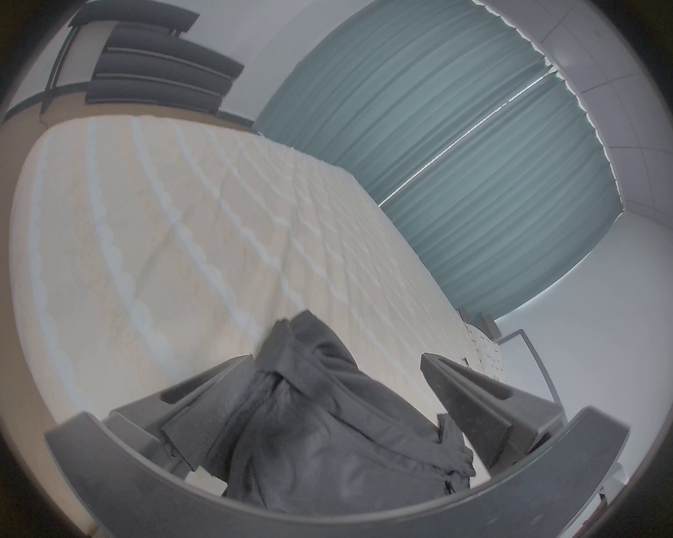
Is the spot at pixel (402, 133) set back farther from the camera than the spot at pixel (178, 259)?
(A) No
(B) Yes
B
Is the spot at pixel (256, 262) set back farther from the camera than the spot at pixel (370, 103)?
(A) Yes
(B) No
B
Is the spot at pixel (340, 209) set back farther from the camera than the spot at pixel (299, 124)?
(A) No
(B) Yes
A
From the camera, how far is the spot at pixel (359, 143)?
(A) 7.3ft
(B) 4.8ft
B
